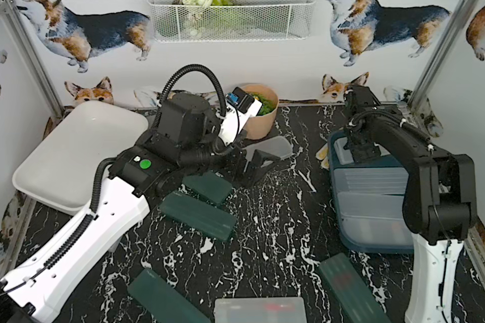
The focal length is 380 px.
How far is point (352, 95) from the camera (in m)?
0.873
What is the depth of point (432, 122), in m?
1.204
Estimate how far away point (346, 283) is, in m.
0.855
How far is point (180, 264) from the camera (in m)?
0.907
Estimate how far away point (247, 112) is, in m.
0.611
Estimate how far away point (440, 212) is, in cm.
59.5
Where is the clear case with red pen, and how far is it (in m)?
(277, 315), 0.824 m
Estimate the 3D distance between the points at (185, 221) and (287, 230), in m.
0.263
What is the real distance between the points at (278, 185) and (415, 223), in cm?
47.2
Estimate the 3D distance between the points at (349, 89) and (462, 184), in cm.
35.1
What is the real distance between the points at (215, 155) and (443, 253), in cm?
40.8
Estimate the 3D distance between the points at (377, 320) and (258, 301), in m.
0.257
